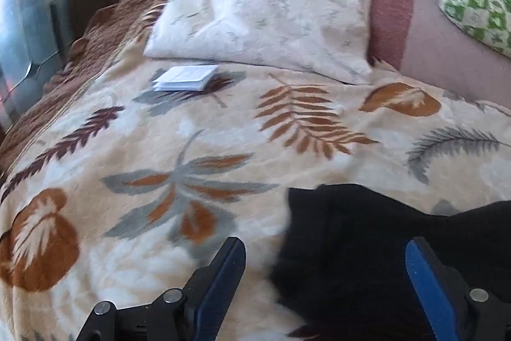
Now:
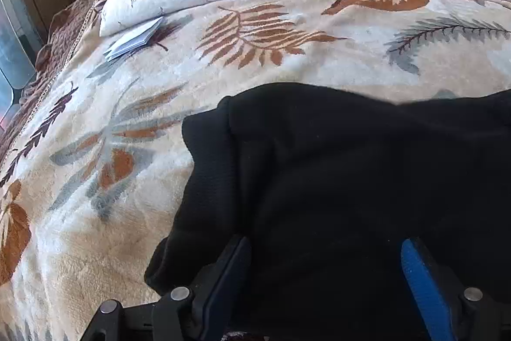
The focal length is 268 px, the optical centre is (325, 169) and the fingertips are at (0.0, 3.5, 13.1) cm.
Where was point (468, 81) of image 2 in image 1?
[461, 192]
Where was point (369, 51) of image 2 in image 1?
[394, 158]
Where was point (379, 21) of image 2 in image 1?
[402, 127]
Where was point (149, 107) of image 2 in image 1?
[219, 168]
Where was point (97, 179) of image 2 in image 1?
[178, 227]
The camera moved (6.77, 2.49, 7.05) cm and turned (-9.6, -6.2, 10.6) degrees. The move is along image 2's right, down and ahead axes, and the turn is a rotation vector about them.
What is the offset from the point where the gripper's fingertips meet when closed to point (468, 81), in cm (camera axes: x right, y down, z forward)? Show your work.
In image 1: (461, 192)
Lens distortion: too large to triangulate
Estimated depth ≈ 20.1 cm
Right of the camera ≈ 12.5 cm
Down from the camera ≈ -7.7 cm
From the fingertips = (right, down, depth) - fingertips = (12.5, -7.7, 20.1) - (0.0, 3.5, 13.1) = (12.5, -11.2, 7.0) cm
Between the fingers? no
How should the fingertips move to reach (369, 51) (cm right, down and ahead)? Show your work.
In image 1: (394, 158)
Lens distortion: small
Without the rotation = (394, 158) rotated by (9.6, 6.2, -10.6) degrees = (420, 95)
Shift in x = 420 - 369 = 51 px
Pixels from centre = 420 - 325 = 95 px
Depth = (focal length · move right - pixels from centre · move ahead) / shift = (268 · 6.77 - 95 · 7.05) / 51 = (1814.36 - 669.75) / 51 = 1144.61 / 51 = 22.4 cm
Right of the camera ≈ 4.0 cm
Down from the camera ≈ -10.6 cm
From the fingertips = (right, down, depth) - fingertips = (4.0, -10.6, 22.4) - (0.0, 3.5, 13.1) = (4.0, -14.1, 9.3) cm
Between the fingers? no
